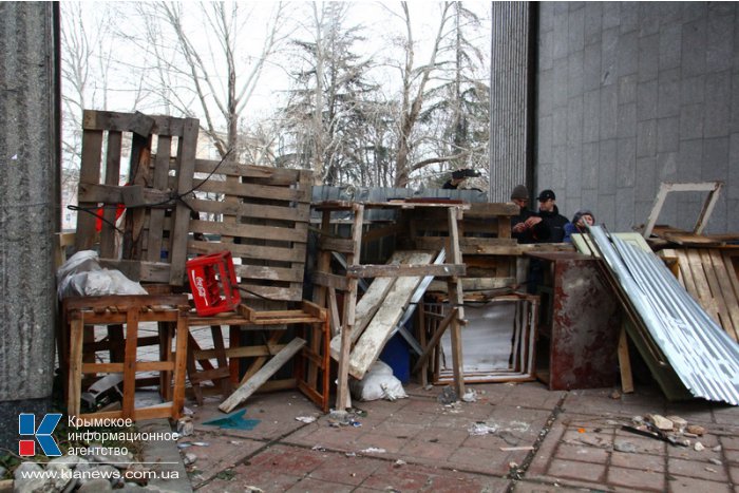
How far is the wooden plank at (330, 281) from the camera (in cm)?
612.1
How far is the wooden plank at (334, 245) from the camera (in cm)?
606.1
